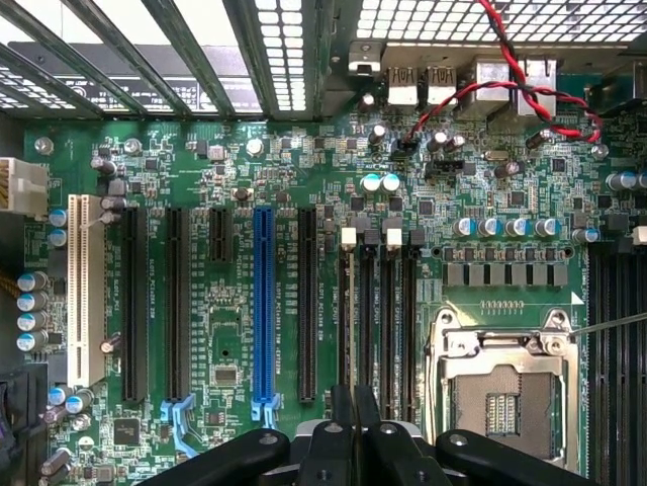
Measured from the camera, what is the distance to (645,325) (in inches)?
7.75

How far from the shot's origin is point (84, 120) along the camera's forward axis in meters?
0.190

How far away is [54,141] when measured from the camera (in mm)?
189

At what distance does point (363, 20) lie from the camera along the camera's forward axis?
14.5 centimetres

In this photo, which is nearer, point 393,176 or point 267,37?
point 267,37

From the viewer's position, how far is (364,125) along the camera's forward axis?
195 millimetres

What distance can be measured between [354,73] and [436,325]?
12.3cm

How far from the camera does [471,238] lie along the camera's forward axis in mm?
196

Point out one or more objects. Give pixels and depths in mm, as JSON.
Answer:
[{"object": "silver processor socket", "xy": [502, 389], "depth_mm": 194}, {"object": "green motherboard", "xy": [302, 172], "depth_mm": 195}]

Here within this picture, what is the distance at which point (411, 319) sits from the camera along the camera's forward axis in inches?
7.61

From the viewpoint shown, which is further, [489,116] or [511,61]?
[489,116]

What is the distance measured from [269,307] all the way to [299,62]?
10.7 cm

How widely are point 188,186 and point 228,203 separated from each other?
2.1 cm

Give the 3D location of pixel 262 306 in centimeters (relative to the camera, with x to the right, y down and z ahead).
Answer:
(-2.8, 2.7, 18.6)

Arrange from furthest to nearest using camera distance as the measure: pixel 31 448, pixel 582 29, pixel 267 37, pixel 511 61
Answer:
pixel 31 448 > pixel 582 29 > pixel 267 37 > pixel 511 61

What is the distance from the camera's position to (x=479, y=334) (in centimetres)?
19.4

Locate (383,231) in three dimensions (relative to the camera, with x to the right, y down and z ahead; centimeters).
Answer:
(2.9, -0.8, 19.1)

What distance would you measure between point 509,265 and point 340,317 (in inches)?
3.40
